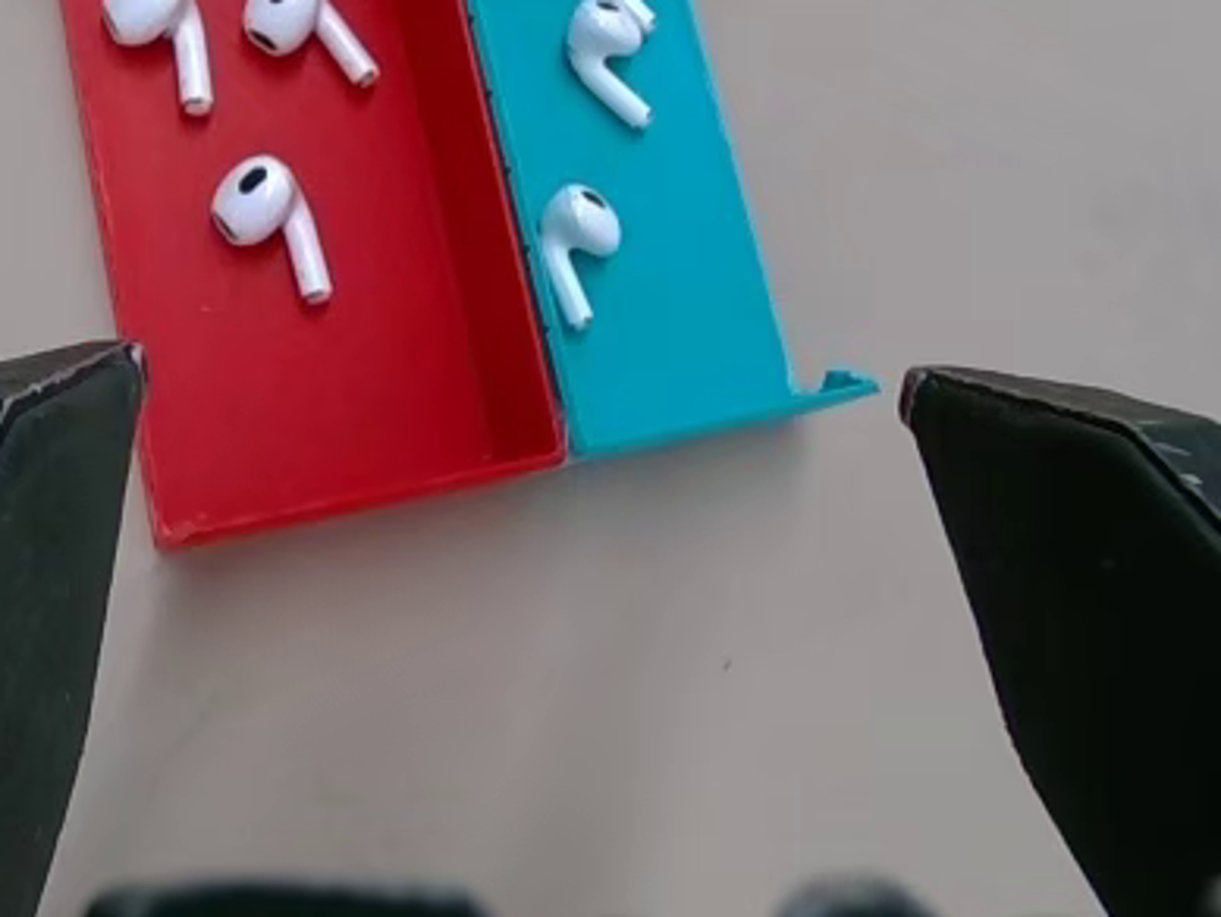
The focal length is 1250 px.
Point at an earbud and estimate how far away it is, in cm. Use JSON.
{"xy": [262, 202], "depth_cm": 24.2}
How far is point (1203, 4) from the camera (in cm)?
36.6
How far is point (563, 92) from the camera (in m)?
0.285
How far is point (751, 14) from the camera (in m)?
0.310
